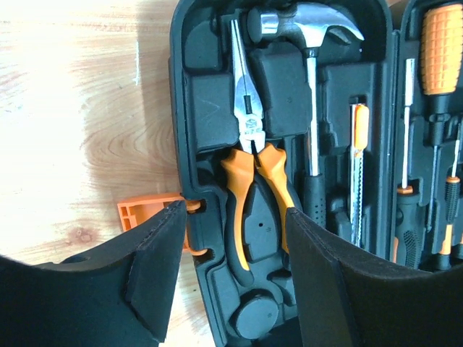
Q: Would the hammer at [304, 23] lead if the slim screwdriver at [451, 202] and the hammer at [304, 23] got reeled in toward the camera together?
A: yes
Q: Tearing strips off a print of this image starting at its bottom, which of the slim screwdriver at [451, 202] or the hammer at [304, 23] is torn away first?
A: the slim screwdriver
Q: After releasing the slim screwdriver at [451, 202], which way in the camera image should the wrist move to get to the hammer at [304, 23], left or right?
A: left
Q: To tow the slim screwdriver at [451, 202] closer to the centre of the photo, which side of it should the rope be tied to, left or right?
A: left
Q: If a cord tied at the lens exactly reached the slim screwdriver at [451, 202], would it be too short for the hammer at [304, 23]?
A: no
